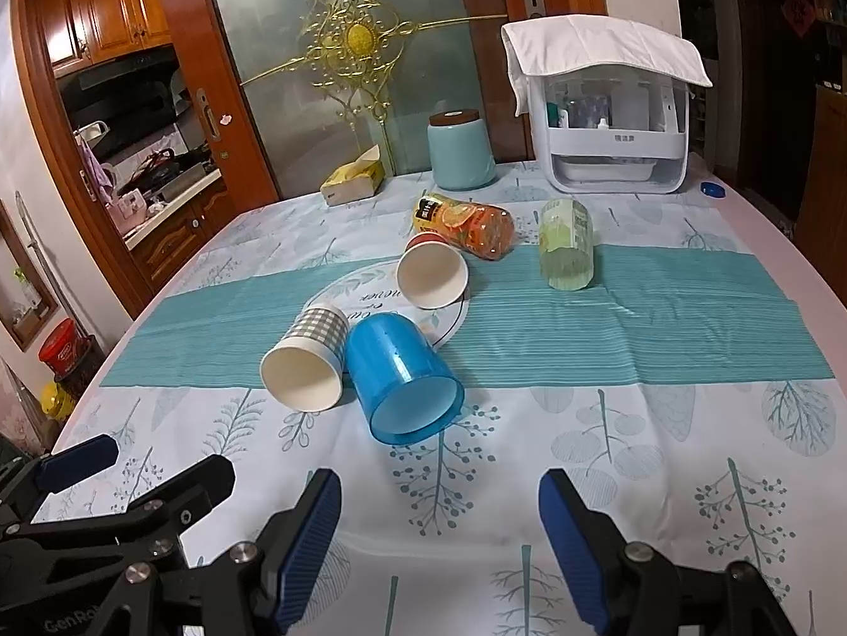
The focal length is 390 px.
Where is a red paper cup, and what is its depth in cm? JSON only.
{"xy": [432, 274], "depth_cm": 38.3}
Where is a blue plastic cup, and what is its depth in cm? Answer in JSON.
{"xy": [408, 393], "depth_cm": 26.4}
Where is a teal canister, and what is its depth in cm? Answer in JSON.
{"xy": [457, 134], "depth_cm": 54.4}
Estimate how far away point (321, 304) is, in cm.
35.6
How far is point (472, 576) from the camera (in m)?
0.215
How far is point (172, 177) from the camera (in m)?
1.346
